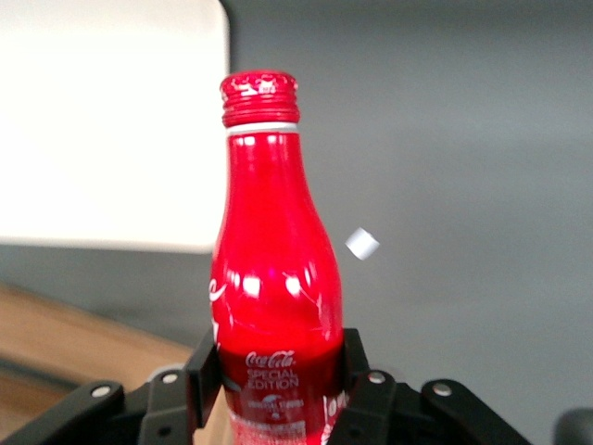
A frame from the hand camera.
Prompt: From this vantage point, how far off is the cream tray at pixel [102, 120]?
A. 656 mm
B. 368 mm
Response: B

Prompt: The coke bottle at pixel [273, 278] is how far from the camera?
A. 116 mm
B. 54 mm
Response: A

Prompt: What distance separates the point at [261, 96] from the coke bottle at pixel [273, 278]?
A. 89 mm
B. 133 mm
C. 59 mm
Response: C

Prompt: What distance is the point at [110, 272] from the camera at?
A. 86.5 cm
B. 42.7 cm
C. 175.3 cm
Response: B

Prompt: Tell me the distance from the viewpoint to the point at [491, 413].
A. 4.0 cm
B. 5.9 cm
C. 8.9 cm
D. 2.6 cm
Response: C

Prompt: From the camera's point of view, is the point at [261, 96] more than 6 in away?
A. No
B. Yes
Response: A

